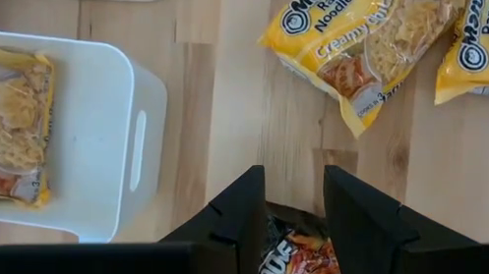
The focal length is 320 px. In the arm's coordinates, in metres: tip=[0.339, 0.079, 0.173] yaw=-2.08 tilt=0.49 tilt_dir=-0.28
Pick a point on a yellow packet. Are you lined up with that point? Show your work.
Yellow packet: pixel (349, 36)
Going straight down, the gripper lands at: (299, 171)
Gap right in the image ≈ 0.040 m
Gap up in the image ≈ 0.103 m
Image right, in the arm's axes = (cos(yaw), sin(yaw)) = (cos(-2.08), sin(-2.08)) = (-0.487, -0.873)
Image up, in the arm's axes = (-sin(yaw), cos(yaw)) = (0.873, -0.487)
Move = gap right · image right + gap up · image up = 0.040 · (-0.487, -0.873) + 0.103 · (0.873, -0.487) = (0.070, -0.085) m
Target = tip + move = (0.339, 0.079) + (0.070, -0.085) = (0.409, -0.006) m
Distance to move = √(0.070² + (-0.085)²) = 0.110 m
Lined up (within 0.02 m)? 0.110 ≥ 0.02, so no
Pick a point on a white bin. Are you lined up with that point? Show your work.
White bin: pixel (104, 150)
Going straight down, the gripper lands at: (299, 171)
Gap right in the image ≈ -0.173 m
Gap up in the image ≈ 0.019 m
Image right, in the arm's axes = (cos(yaw), sin(yaw)) = (cos(-2.08), sin(-2.08)) = (-0.487, -0.873)
Image up, in the arm's axes = (-sin(yaw), cos(yaw)) = (0.873, -0.487)
Move = gap right · image right + gap up · image up = -0.173 · (-0.487, -0.873) + 0.019 · (0.873, -0.487) = (0.101, 0.142) m
Target = tip + move = (0.339, 0.079) + (0.101, 0.142) = (0.440, 0.221) m
Distance to move = √(0.101² + 0.142²) = 0.174 m
Lined up (within 0.02 m)? 0.174 ≥ 0.02, so no
